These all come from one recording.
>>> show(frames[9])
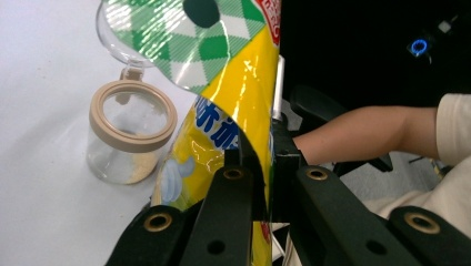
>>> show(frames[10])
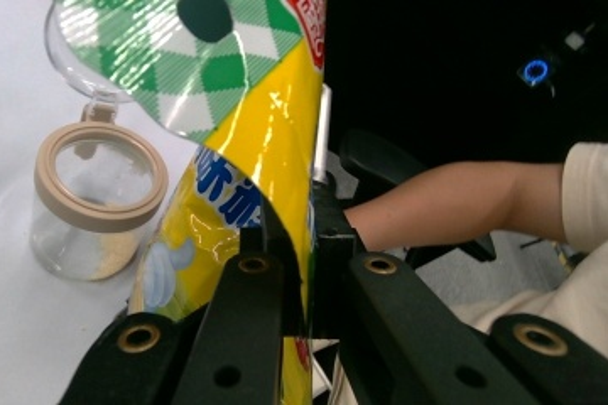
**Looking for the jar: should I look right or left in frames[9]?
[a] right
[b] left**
[b]

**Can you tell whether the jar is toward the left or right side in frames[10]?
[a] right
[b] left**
[b]

